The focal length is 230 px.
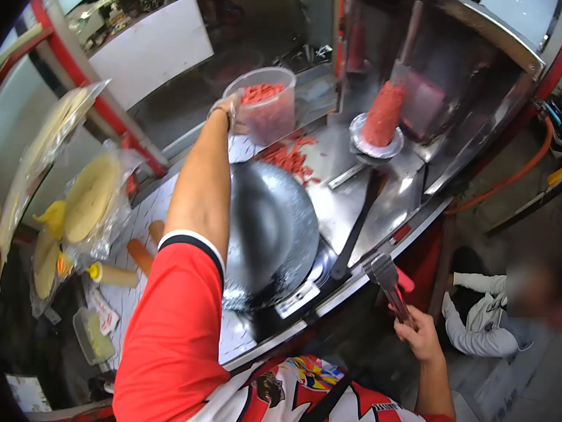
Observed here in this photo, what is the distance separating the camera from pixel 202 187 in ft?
0.956

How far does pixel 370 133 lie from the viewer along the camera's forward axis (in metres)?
0.453

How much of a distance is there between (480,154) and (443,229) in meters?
0.280

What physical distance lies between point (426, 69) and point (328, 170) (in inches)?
22.52

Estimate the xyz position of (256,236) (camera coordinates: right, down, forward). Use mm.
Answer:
(-60, 61, 540)

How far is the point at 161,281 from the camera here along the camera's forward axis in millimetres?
196

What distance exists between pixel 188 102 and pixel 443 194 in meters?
1.110

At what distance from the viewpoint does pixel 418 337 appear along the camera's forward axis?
27.8 centimetres

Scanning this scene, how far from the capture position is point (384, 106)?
1.233ft

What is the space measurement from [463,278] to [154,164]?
155.8 cm

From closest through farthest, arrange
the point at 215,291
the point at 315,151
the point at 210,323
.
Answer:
the point at 210,323, the point at 215,291, the point at 315,151

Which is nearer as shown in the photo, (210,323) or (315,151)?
(210,323)

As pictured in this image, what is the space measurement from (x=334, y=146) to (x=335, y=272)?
22.30 inches

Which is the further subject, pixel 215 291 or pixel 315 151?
pixel 315 151

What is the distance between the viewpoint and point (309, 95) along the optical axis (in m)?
0.820

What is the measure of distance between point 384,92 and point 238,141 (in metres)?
0.526

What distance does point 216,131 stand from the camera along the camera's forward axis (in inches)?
15.23

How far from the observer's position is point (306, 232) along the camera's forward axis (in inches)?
17.87

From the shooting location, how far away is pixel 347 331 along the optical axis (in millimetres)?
1438

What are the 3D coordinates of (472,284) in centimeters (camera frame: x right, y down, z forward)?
(105.1, 40.9, 85.3)

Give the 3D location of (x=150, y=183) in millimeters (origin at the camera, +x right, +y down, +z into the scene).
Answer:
(-488, -104, 732)

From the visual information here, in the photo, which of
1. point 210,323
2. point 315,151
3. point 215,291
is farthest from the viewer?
point 315,151
